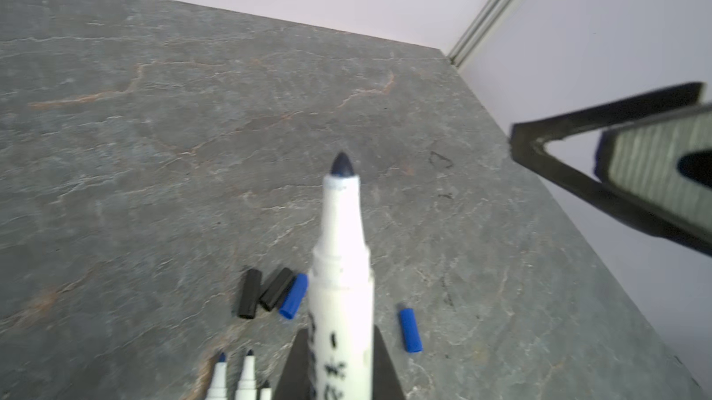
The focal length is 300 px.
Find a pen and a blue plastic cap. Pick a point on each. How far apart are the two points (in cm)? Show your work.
Pen: pixel (341, 275), depth ≈ 5.7 cm
Blue plastic cap: pixel (406, 316), depth ≈ 28.5 cm
Gap across the image ≈ 12.8 cm
Depth gap = 28.5 - 5.7 = 22.8 cm
Distance = √(gap across the image² + depth gap²) = √(12.8² + 22.8²) = 26.1 cm
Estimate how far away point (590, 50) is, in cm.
53.6
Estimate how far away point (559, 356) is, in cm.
34.1
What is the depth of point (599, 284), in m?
0.449
